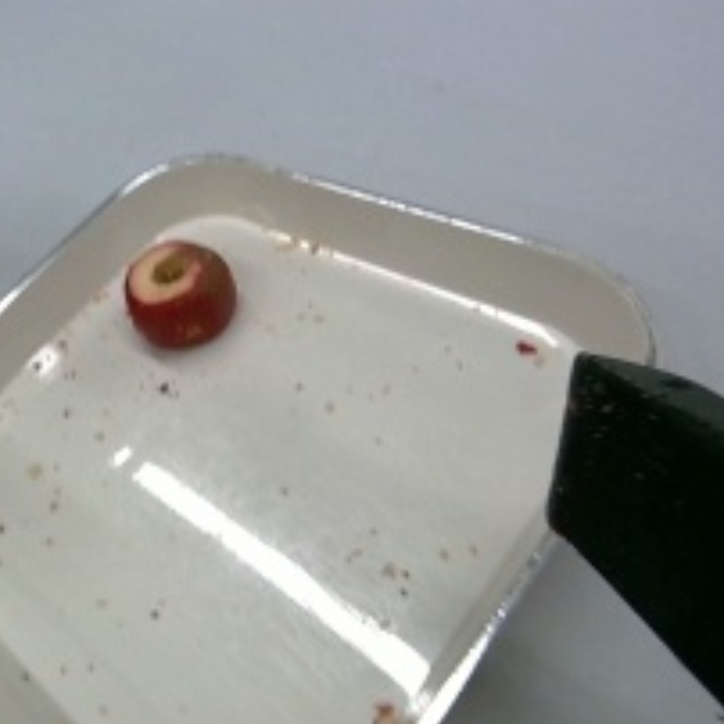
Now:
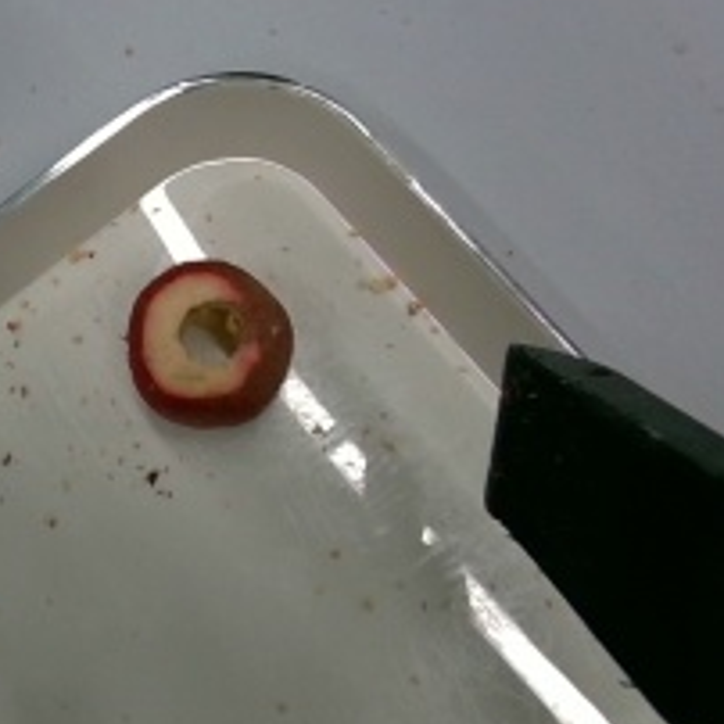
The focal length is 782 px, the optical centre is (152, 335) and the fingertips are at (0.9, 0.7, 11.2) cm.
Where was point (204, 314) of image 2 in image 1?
[167, 268]
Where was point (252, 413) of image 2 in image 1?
[220, 328]
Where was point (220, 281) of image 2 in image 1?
[171, 247]
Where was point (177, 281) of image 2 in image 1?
[148, 256]
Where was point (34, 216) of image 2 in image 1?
[63, 273]
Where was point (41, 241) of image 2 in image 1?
[71, 293]
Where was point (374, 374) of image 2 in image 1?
[296, 287]
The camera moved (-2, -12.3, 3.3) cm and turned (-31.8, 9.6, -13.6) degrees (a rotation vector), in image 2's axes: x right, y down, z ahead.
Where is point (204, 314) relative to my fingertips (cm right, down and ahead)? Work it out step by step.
In image 1: (167, 268)
Lens distortion: small
With the camera's turn undone = (167, 268) rotated by (31.8, -9.6, 13.6) degrees = (101, -258)
Parallax in y = -258 - 314 = -572 px
Pixels from centre = -258 - 335 = -593 px
Depth = (focal length * move down - pixels from centre * move ahead) / parallax = (782 * (-12.3) - (-593) * 3.3) / (-572) = (-9618.6 - (-1956.9)) / (-572) = -7661.7 / (-572) = 13.4 cm
Right of the camera = (x - centre x) * depth / focal length = (204 - 152) * 13.4 / 782 = 0.9 cm
Down from the camera = (y - centre y) * depth / focal length = (314 - 335) * 13.4 / 782 = -0.4 cm
From the fingertips = (right, down, depth) - fingertips = (0.9, -0.4, 13.4) - (0.9, 0.7, 11.2) = (0.0, -1.1, 2.2) cm
If I closed now, would that point be between the fingertips? no
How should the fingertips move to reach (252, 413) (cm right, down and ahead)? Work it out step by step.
In image 1: (220, 328)
Lens distortion: small
With the camera's turn undone = (220, 328) rotated by (31.8, -9.6, 13.6) degrees = (145, -152)
Parallax in y = -152 - 413 = -565 px
Pixels from centre = -152 - 335 = -487 px
Depth = (focal length * move down - pixels from centre * move ahead) / parallax = (782 * (-12.3) - (-487) * 3.3) / (-565) = (-9618.6 - (-1607.1)) / (-565) = -8011.5 / (-565) = 14.2 cm
Right of the camera = (x - centre x) * depth / focal length = (252 - 152) * 14.2 / 782 = 1.8 cm
Down from the camera = (y - centre y) * depth / focal length = (413 - 335) * 14.2 / 782 = 1.4 cm
From the fingertips = (right, down, depth) - fingertips = (1.8, 1.4, 14.2) - (0.9, 0.7, 11.2) = (0.9, 0.7, 3.0) cm
If I closed now, would that point be between the fingertips? no
